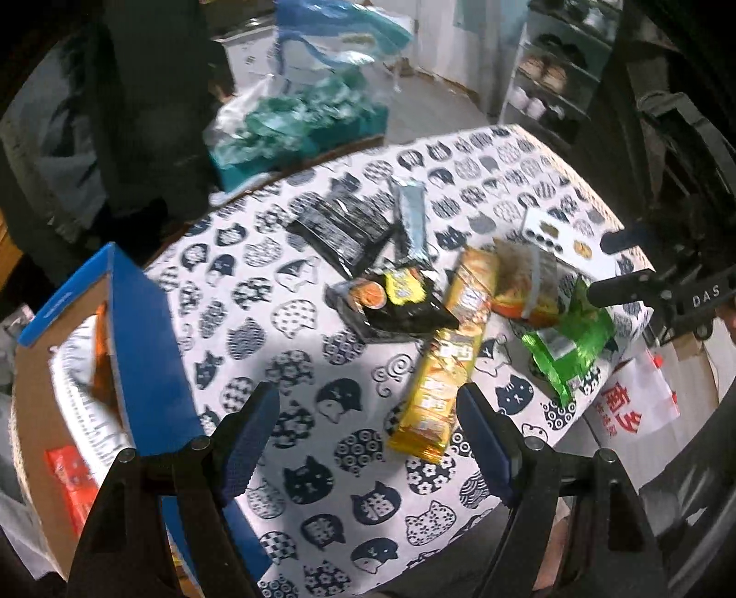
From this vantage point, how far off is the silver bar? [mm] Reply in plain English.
It's roughly 294 mm from the lens.
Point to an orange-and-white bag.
(520, 285)
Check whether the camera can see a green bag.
yes
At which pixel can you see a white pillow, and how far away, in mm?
I don't see the white pillow anywhere in the frame.
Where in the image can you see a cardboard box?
(138, 322)
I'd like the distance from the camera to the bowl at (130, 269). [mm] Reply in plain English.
I can't spot any bowl.
